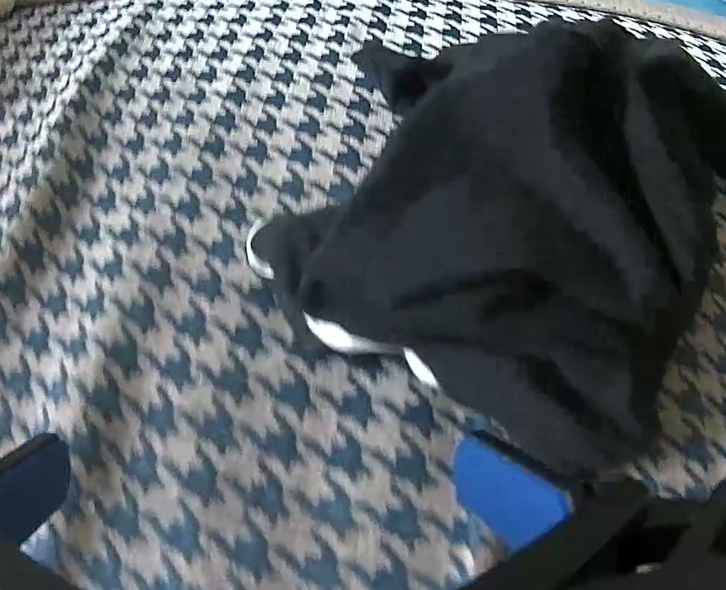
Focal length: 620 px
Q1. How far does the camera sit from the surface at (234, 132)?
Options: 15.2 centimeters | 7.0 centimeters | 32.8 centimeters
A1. 32.8 centimeters

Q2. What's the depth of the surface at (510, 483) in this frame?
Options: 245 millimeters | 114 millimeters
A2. 114 millimeters

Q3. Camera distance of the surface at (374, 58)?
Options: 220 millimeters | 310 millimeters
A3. 310 millimeters

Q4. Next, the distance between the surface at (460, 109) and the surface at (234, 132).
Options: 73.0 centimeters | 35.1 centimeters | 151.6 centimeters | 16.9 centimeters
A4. 16.9 centimeters

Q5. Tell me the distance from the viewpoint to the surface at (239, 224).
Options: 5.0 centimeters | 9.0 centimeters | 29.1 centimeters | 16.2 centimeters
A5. 29.1 centimeters

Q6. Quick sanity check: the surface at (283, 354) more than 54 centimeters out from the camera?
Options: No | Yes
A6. No

